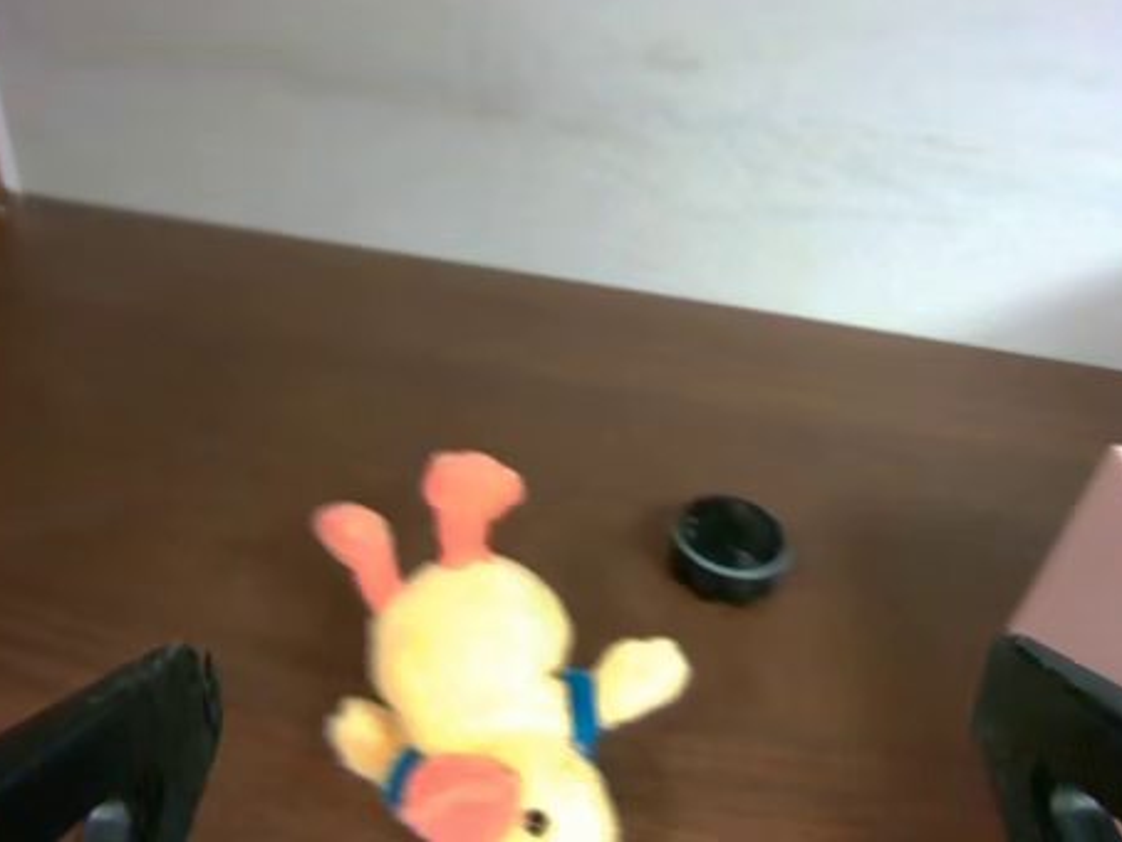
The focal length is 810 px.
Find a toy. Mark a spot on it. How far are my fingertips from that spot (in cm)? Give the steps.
Where the fingertips would meet: at (595, 683), depth ≈ 9.5 cm
Toy: at (476, 746), depth ≈ 23.6 cm
Ahead = object depth - fingertip depth = 23.6 - 9.5 = 14.1 cm
Right of the fingertips ≈ -3.6 cm
Down from the fingertips ≈ 6.9 cm
Total distance = √(ahead² + right² + down²) = √(14.1² + (-3.6)² + 6.9²) = 16.1 cm
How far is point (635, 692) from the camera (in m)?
0.250
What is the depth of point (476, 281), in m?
0.611
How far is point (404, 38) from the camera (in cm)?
55.6
